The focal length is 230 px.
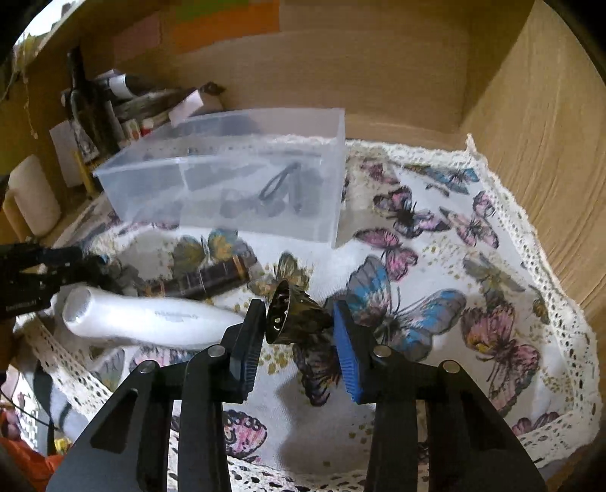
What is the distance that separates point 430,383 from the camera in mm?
57

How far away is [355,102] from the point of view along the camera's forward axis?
0.33 metres

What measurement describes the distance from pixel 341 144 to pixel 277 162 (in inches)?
1.94

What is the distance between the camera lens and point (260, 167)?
148 millimetres

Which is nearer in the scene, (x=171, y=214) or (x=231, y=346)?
(x=231, y=346)

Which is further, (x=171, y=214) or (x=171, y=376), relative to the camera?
(x=171, y=214)

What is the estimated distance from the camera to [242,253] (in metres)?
0.18

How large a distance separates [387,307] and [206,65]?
46.4 cm

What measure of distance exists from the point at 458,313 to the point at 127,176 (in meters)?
0.29

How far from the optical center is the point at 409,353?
10.3cm

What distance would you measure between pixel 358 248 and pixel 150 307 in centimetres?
15.5

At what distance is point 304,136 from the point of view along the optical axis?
317 mm

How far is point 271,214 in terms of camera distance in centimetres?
17.8

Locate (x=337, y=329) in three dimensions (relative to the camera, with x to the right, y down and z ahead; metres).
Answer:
(0.019, 0.036, 0.102)

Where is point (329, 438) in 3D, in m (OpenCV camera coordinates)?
(0.016, 0.094, 0.089)

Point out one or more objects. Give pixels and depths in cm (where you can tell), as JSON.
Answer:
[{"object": "dark cone nozzle", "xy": [291, 314], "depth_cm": 10.1}, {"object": "clear bin", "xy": [227, 177]}]

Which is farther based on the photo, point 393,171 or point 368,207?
point 393,171

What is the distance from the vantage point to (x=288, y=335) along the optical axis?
10.3 cm
